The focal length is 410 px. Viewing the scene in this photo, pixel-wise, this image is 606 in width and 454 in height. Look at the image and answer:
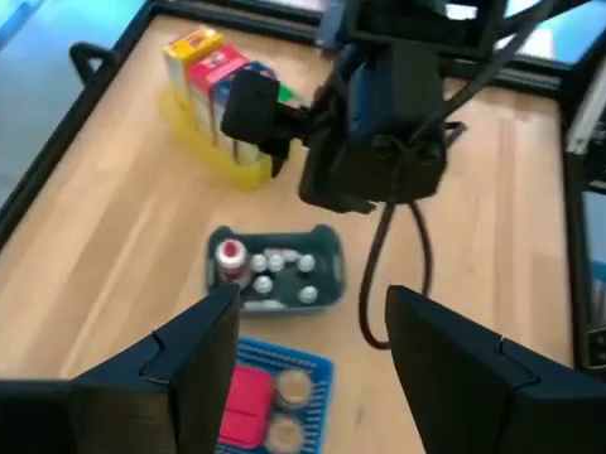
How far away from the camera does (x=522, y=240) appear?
57.3 cm

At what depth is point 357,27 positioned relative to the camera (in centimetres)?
22.9

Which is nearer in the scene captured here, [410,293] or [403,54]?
[410,293]

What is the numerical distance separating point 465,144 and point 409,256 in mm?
223

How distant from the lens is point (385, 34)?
9.05 inches

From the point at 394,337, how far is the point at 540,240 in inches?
22.16

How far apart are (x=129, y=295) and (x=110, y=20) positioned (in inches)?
79.05

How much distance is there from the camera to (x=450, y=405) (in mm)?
76

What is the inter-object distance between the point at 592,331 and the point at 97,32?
224.0 cm

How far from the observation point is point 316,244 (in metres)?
0.51

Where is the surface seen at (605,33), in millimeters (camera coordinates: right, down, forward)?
(430, -276, 613)

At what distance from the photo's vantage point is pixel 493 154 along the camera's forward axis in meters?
0.64

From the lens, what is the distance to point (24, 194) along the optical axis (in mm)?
518

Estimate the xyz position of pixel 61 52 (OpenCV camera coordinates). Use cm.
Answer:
(-113.9, -82.4, 183.9)

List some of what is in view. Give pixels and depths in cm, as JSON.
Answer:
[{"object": "grey-blue tray", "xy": [277, 271], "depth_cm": 49.1}]

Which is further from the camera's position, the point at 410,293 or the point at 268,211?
the point at 268,211

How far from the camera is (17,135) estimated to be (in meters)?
1.59

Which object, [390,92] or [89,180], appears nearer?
[390,92]
